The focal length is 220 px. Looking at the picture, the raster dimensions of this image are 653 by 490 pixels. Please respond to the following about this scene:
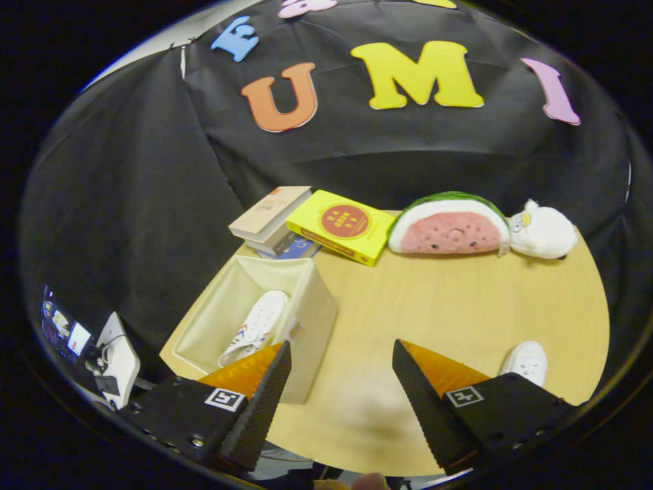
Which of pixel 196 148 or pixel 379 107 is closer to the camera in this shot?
pixel 379 107

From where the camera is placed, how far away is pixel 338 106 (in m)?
0.601

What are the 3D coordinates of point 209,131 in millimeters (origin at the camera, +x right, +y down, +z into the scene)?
(-612, -664, 849)

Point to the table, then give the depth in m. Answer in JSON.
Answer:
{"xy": [448, 307], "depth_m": 0.361}

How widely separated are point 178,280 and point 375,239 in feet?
3.173

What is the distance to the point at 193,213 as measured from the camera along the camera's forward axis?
3.005 feet

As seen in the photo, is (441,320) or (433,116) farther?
(433,116)

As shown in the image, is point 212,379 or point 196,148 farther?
point 196,148

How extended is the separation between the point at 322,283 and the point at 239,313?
0.642 feet

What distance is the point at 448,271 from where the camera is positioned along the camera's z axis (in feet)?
1.414

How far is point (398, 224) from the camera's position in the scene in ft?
1.590

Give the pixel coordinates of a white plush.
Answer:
(543, 233)

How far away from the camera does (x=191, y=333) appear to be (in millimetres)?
304

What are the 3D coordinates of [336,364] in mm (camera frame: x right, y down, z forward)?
(13, 247, 340)

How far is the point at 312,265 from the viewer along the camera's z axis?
1.130 feet

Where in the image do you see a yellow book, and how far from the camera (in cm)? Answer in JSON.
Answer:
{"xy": [343, 225], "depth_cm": 56.6}

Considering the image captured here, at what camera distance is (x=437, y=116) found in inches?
19.30

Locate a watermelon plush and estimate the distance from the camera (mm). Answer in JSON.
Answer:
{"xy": [448, 228], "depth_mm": 415}

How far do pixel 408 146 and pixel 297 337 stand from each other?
68.0 cm

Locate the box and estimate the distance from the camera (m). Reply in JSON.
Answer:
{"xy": [312, 320], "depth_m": 0.333}

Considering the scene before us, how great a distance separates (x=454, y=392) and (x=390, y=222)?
536 millimetres

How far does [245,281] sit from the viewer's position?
431 mm
